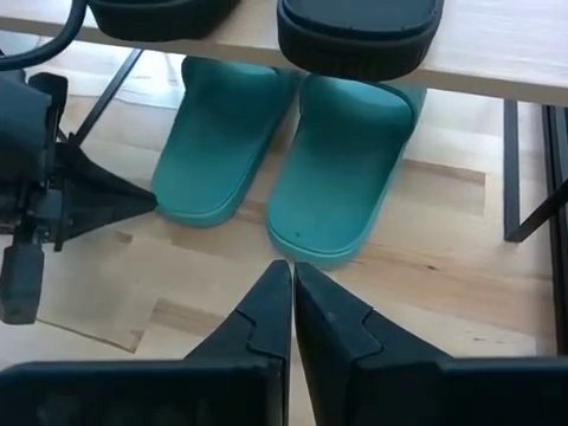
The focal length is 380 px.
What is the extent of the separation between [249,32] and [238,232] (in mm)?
159

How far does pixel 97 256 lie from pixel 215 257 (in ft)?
0.332

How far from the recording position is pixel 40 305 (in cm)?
29.6

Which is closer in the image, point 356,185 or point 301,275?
point 301,275

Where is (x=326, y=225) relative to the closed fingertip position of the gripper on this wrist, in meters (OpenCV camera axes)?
(0.026, -0.009, 0.184)

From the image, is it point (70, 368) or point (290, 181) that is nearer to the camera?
point (70, 368)

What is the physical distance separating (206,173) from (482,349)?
24.2cm

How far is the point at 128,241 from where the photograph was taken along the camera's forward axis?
320 mm

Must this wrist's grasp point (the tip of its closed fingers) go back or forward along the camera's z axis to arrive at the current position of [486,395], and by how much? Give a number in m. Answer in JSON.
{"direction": "back", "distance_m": 0.073}

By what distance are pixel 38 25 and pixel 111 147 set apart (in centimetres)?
14.6

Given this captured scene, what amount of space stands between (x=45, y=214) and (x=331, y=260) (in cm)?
20.0

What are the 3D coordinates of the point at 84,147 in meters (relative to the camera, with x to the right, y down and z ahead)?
(-0.201, -0.066, 0.376)

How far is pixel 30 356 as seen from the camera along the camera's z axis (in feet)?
0.906

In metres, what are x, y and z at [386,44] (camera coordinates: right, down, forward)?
(0.043, -0.072, 0.166)

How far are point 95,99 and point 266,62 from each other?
27.9 cm

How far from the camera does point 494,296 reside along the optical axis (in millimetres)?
285

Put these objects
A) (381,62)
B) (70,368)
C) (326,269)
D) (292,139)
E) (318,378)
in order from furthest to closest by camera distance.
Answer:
1. (292,139)
2. (326,269)
3. (381,62)
4. (318,378)
5. (70,368)

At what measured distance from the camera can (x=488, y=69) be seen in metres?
0.195

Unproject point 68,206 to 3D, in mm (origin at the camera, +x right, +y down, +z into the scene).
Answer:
(-156, -5, 269)

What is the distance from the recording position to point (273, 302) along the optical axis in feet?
0.256

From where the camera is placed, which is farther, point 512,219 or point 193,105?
point 193,105

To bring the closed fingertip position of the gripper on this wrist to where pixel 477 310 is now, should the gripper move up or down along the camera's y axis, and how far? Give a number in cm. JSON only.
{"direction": "down", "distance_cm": 5.1}

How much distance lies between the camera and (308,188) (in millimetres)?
311

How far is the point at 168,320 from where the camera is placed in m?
0.286

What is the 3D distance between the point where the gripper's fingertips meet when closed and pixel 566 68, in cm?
18.0

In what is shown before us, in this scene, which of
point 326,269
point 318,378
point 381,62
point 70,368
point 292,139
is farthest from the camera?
point 292,139

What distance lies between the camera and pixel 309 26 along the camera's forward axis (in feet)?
0.556
